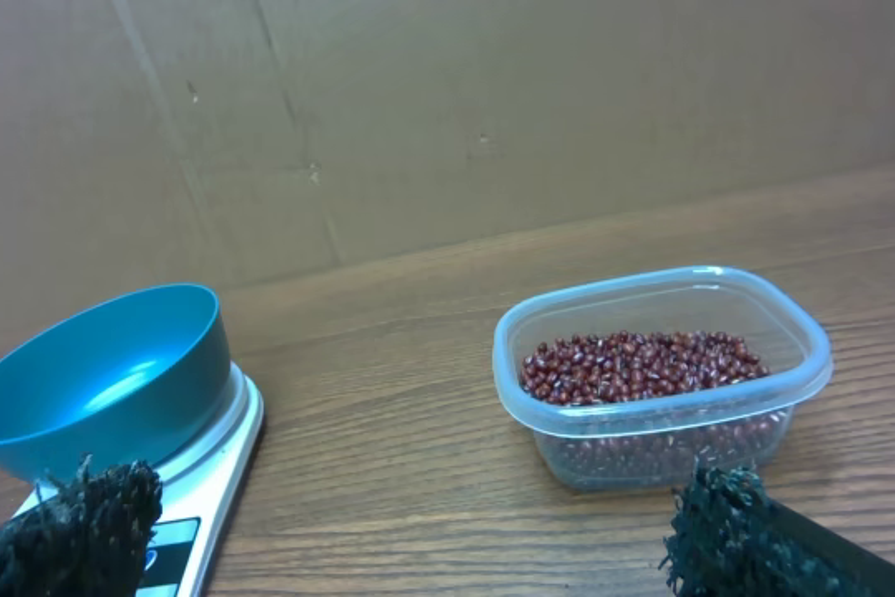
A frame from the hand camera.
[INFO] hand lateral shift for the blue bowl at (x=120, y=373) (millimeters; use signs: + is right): -243
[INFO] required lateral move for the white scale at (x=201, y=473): left
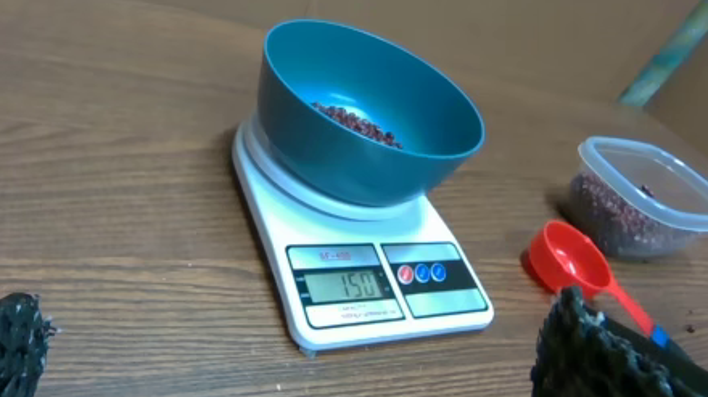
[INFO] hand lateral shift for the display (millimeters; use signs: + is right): 26
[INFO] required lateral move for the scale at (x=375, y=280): right
